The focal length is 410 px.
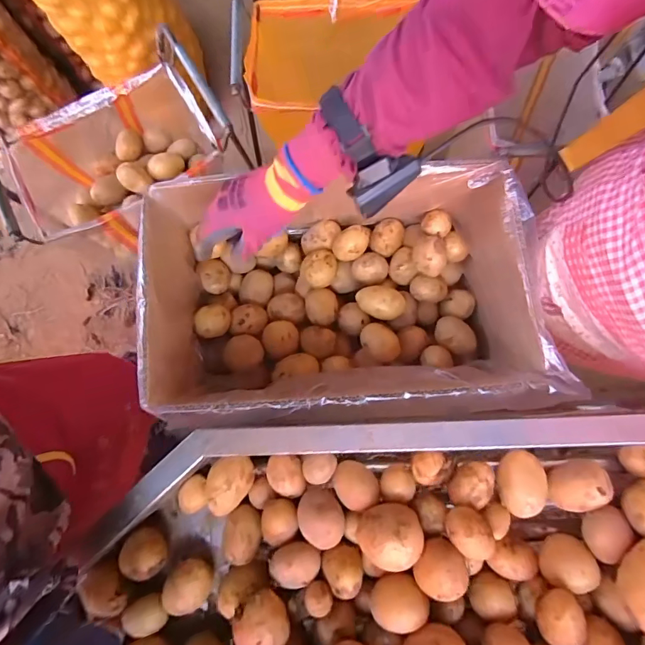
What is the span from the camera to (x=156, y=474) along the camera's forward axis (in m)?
0.410

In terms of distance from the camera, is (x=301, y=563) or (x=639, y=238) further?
(x=301, y=563)

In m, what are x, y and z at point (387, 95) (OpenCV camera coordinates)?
(0.053, -0.184, 0.313)

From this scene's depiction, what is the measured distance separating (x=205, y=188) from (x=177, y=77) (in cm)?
26.3

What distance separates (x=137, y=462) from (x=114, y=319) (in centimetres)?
54.0

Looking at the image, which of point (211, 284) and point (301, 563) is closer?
point (301, 563)

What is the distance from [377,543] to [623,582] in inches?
7.72

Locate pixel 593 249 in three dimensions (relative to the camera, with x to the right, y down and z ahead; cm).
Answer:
(25.3, -7.1, 37.4)

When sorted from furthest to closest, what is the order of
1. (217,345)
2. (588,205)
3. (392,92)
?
(217,345), (588,205), (392,92)

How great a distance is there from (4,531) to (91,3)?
1000mm

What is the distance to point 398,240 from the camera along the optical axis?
58.5cm

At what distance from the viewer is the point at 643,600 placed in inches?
13.23

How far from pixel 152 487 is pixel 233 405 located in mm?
100

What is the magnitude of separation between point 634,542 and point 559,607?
0.086m

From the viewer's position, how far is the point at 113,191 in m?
0.763

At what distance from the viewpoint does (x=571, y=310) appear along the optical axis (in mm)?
475

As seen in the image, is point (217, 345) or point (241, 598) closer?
point (241, 598)

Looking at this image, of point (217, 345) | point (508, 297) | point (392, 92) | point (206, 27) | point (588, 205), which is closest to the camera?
point (392, 92)

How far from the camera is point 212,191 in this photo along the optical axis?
473 millimetres

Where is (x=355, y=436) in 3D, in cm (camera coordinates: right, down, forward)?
(3.2, 10.3, 40.3)

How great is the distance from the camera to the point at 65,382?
1.940ft

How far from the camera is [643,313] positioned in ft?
1.108

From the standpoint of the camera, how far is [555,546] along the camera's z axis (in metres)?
0.398
